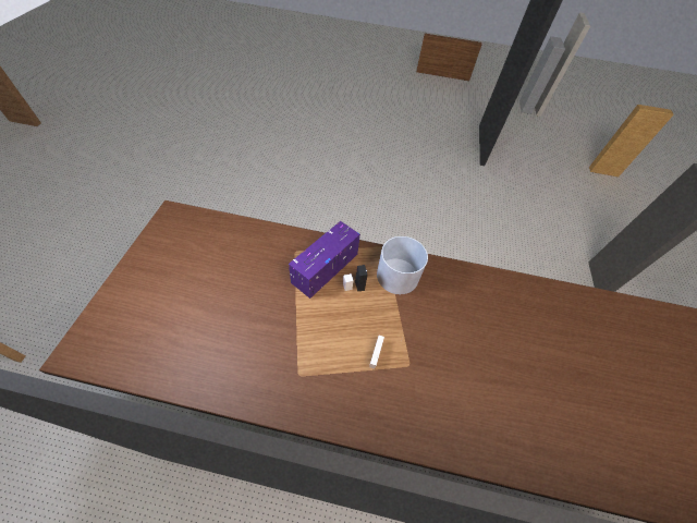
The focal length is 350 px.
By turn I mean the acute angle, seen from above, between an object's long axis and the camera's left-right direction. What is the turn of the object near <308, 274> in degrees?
50°
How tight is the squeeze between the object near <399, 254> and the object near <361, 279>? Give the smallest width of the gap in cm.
4.9 centimetres
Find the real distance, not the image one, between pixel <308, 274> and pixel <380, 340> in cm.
26.5 centimetres
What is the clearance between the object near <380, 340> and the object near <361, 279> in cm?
15.9 centimetres
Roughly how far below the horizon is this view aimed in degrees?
54°
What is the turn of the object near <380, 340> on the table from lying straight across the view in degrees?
72°
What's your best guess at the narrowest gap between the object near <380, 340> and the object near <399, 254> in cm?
15.9 centimetres
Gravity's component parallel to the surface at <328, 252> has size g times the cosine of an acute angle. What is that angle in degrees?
89°
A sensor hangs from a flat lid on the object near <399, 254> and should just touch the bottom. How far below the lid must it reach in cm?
11.1 centimetres
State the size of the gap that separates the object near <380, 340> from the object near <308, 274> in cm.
22.7 centimetres
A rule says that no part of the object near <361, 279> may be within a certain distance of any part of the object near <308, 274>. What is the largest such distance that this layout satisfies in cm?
6.1 centimetres
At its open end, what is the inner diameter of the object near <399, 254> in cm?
12.9 centimetres
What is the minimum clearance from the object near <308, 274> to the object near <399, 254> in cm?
8.1 centimetres
